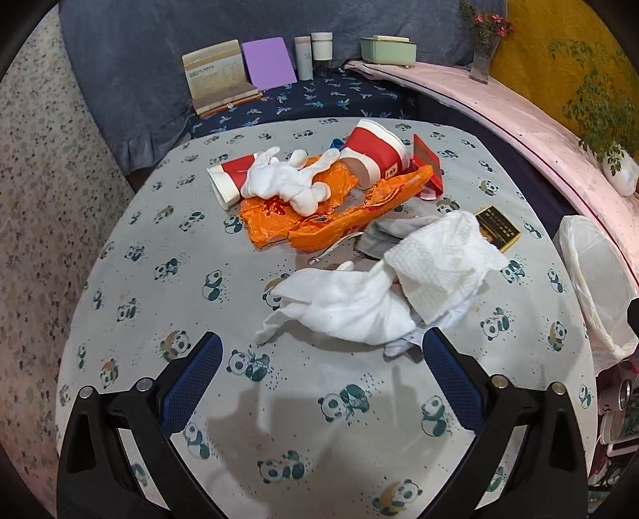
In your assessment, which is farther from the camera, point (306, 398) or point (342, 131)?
point (342, 131)

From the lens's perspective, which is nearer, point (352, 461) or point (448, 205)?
point (352, 461)

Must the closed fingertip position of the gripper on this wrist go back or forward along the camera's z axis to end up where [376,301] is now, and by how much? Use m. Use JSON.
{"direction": "forward", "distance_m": 0.030}

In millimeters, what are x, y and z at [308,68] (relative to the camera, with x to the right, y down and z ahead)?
(-46, -723, 727)

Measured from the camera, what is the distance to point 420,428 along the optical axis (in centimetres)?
13.9

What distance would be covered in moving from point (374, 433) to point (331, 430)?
3.1 centimetres

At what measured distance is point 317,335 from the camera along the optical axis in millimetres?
190

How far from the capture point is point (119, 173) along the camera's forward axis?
21.54 inches

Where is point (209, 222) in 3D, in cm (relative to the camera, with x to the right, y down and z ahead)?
(-13.5, -4.5, 27.6)

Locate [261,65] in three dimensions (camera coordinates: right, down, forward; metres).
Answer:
(-0.209, -0.691, 0.657)

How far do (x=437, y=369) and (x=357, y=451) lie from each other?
0.102 meters

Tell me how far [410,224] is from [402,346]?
0.348 ft

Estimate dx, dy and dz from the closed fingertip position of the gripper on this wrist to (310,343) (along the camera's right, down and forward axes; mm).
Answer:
(-7, 31, 56)

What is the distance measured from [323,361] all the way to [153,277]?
0.683 feet

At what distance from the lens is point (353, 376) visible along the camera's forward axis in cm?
16.9

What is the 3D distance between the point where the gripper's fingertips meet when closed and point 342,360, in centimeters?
6.5

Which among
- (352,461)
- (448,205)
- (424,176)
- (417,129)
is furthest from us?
(417,129)

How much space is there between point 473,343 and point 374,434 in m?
0.111

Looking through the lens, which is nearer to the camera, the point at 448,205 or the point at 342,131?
the point at 448,205

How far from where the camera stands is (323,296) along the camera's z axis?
14.9cm

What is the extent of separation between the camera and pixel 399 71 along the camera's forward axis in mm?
590

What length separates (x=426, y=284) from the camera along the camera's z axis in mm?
163

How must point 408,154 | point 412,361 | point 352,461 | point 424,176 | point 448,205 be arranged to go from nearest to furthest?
point 352,461 → point 412,361 → point 424,176 → point 448,205 → point 408,154

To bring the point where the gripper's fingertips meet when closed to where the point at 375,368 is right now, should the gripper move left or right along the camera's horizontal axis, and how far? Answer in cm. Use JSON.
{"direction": "right", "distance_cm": 4.2}

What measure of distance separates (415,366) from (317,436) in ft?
0.299

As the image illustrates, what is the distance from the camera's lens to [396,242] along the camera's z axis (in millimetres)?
226

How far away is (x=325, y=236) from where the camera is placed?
0.181m
